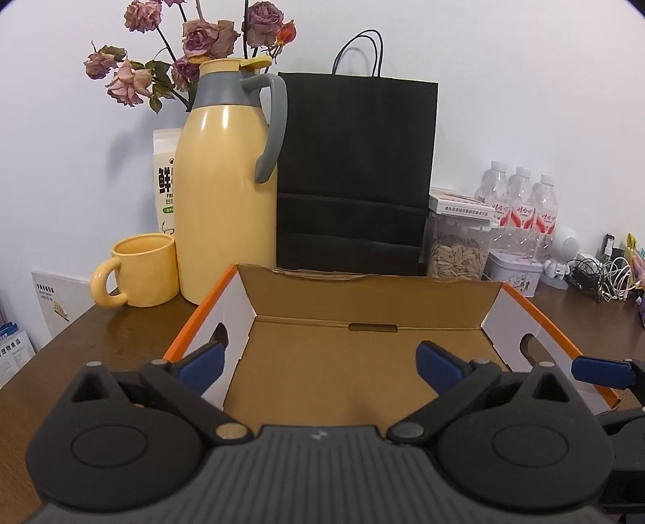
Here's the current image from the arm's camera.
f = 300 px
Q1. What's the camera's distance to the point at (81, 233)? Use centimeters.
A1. around 65.4 centimeters

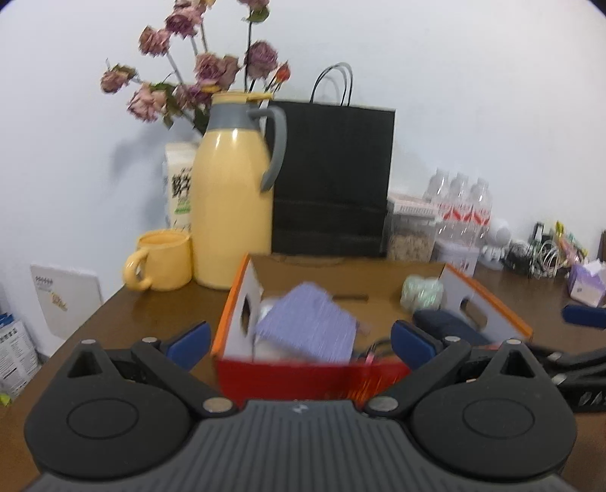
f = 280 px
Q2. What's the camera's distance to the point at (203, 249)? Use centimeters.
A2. around 43.4 centimeters

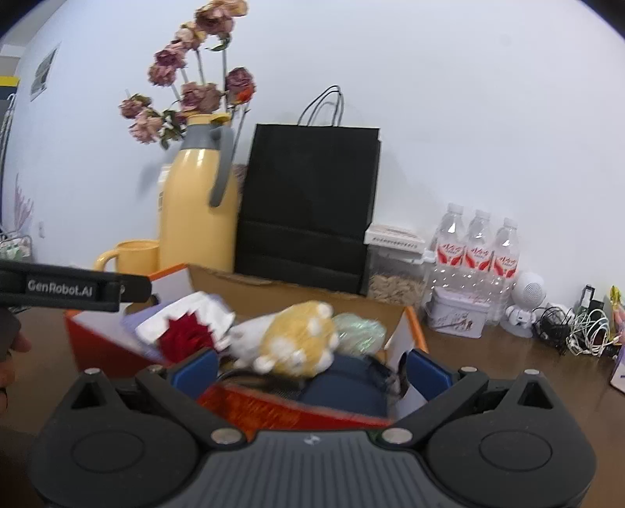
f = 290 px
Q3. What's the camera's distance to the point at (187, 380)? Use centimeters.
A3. around 9.7 centimeters

